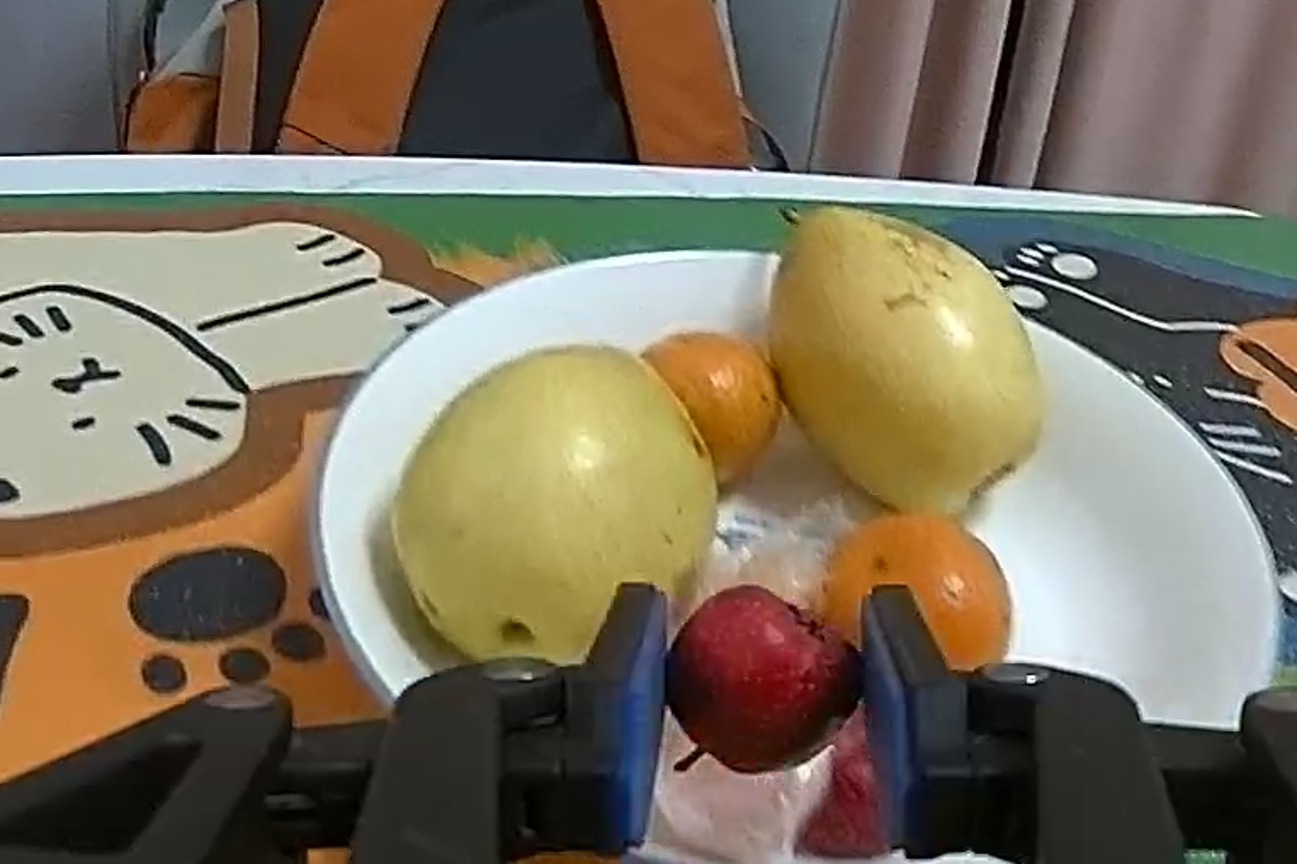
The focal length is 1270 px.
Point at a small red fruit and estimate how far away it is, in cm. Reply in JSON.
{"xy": [760, 672], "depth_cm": 13.8}
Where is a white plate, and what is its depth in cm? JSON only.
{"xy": [1138, 558], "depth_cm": 28.5}
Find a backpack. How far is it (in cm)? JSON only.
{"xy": [420, 5], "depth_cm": 67.4}
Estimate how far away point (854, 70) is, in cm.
166.0
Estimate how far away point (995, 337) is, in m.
0.296
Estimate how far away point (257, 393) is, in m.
0.329
